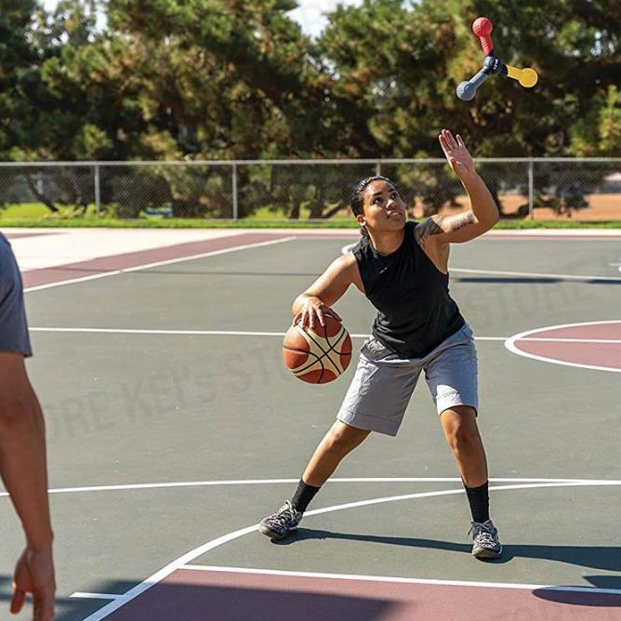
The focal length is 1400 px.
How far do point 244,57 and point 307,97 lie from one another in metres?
2.22

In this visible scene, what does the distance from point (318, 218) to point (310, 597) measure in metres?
32.8

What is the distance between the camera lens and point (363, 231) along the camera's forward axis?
725 centimetres

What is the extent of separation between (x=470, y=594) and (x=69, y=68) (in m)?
39.1

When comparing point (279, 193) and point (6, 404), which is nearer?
point (6, 404)

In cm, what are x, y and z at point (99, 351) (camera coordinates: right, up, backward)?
(-210, -41, -1407)

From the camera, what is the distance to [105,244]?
3051cm

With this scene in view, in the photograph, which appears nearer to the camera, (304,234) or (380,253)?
(380,253)

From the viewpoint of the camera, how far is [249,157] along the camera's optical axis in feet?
133

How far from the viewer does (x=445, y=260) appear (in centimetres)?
714

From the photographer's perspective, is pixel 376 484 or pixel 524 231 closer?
pixel 376 484

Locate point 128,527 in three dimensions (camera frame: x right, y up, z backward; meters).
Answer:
(-0.93, -1.12, -7.22)

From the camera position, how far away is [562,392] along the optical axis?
1117cm

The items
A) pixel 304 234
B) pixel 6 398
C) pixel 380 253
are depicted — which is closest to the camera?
pixel 6 398

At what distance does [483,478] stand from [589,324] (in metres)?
9.14

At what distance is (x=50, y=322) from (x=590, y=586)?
37.4 ft

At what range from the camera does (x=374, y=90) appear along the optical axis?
40092mm

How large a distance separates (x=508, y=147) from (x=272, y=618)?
109ft

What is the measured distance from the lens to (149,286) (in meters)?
20.7

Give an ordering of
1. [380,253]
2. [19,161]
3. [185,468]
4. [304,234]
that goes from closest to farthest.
1. [380,253]
2. [185,468]
3. [304,234]
4. [19,161]

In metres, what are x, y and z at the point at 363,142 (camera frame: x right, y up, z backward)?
(1.55, 4.86, -40.79)

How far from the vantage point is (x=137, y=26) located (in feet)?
138

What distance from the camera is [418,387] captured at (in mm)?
11645
